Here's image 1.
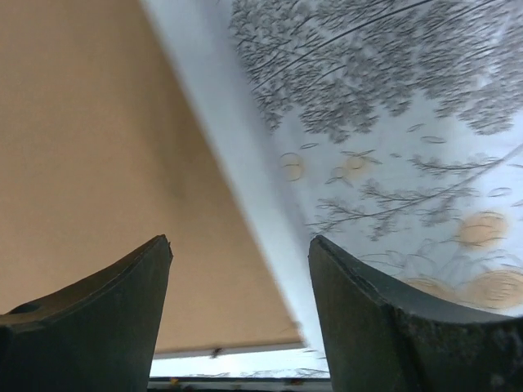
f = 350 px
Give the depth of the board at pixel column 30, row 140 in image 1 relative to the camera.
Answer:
Close to 19.4 centimeters.
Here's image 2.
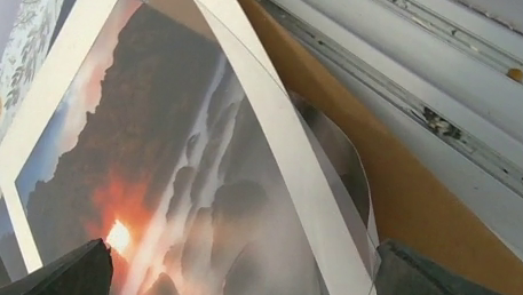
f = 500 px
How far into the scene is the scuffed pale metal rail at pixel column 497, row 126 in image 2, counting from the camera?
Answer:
Roughly 22.9 centimeters.
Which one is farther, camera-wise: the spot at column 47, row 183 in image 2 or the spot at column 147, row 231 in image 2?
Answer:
The spot at column 47, row 183 in image 2 is further away.
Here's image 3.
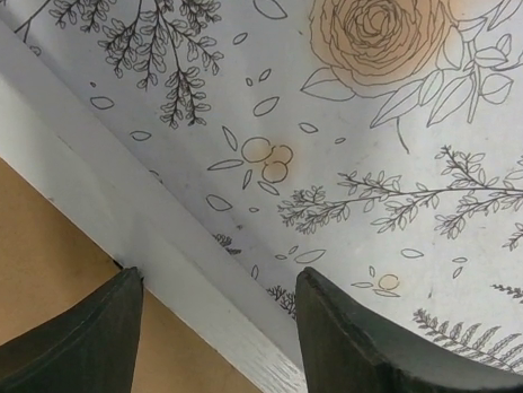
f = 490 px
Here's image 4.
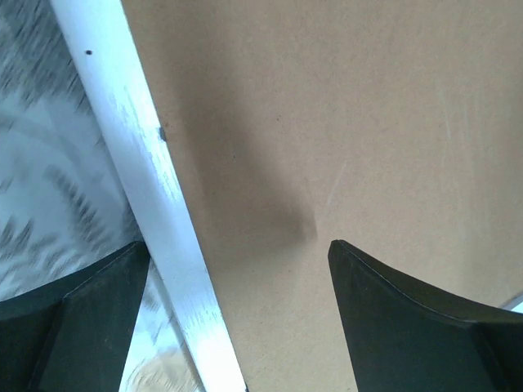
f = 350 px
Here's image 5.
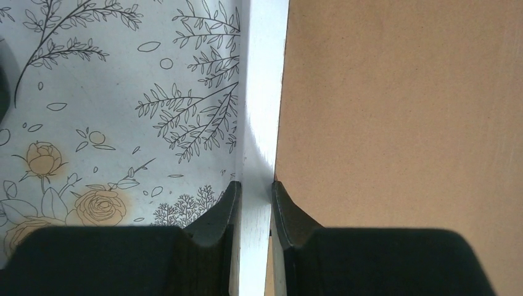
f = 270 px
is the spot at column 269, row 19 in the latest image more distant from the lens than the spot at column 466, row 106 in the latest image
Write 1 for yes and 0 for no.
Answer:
0
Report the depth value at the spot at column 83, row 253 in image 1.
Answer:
I'd estimate 23.2 centimeters.
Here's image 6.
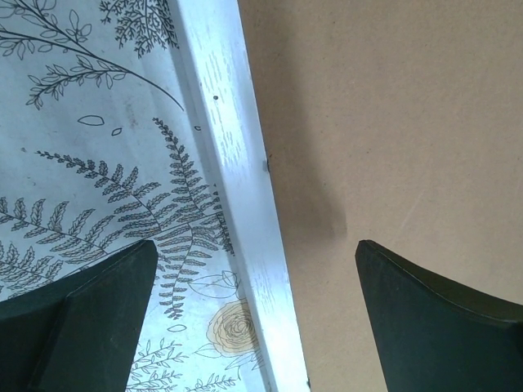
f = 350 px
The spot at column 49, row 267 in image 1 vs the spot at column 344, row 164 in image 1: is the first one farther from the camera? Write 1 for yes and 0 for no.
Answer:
1
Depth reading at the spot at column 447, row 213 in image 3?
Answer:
Depth: 17.0 centimeters.
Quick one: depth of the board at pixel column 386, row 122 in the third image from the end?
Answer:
About 18.8 centimeters.
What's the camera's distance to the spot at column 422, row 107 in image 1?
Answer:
About 15.0 centimeters from the camera.
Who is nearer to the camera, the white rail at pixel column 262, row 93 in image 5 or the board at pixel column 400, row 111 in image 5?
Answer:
It's the white rail.
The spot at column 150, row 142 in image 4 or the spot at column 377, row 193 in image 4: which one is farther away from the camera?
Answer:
The spot at column 377, row 193 in image 4 lies farther out.
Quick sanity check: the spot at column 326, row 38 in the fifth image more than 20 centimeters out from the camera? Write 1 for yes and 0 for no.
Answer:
0
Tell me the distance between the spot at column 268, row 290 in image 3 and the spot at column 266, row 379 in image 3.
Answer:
3.2 centimeters or so.
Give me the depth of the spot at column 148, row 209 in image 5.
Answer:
16.2 centimeters.
